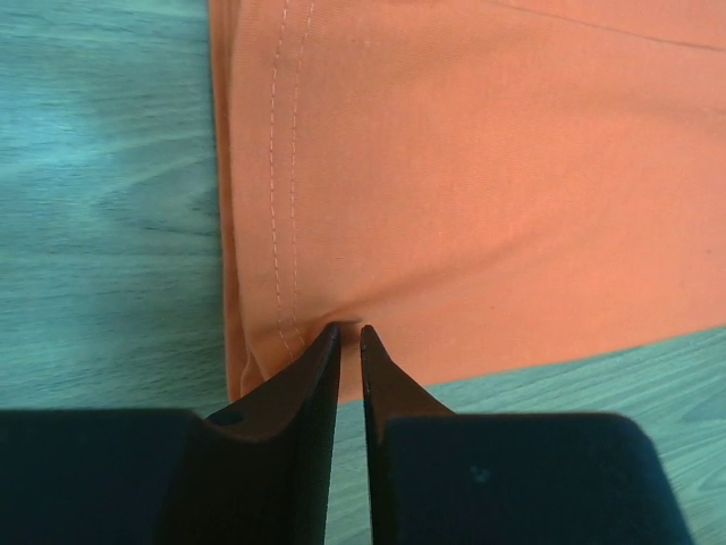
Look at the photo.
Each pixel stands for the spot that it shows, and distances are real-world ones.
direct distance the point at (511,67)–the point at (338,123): 64mm
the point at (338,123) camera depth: 128mm
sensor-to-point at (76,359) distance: 124mm
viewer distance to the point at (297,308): 140mm
